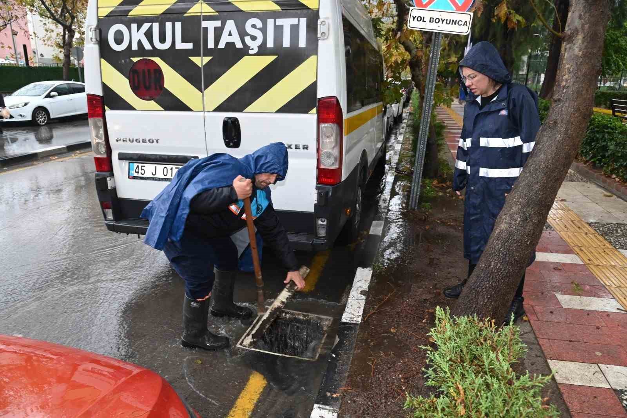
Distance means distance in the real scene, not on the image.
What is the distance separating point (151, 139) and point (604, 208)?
6.29 metres

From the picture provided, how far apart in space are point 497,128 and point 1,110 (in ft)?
50.4

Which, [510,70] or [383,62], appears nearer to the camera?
[383,62]

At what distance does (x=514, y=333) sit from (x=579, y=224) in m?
4.40

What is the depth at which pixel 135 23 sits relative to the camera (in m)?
3.84

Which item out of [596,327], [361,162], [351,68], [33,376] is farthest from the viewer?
[361,162]

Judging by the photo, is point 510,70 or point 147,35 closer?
point 147,35

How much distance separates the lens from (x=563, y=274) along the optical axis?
4.41 m

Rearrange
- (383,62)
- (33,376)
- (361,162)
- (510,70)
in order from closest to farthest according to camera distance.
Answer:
(33,376) → (361,162) → (383,62) → (510,70)

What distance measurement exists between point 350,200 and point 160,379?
2806mm

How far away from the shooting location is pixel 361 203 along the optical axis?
20.4ft

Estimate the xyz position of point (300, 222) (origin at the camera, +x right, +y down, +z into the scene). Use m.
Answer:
(-0.11, 0.12, 3.97)

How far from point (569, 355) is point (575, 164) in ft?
24.4

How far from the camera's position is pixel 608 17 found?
8.70 feet

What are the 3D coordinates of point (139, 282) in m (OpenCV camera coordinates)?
(-1.68, 0.71, 4.41)

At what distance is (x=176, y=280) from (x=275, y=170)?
223 centimetres

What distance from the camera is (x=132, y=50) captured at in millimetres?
3900

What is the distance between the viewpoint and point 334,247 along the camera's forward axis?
5.34 m

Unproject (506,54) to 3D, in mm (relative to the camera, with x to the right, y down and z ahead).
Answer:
(8262, -6623, 19625)

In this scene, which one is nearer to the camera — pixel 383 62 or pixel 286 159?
pixel 286 159

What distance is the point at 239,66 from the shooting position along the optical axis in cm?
374

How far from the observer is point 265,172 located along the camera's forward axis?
2773 millimetres

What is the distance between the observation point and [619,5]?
1666cm
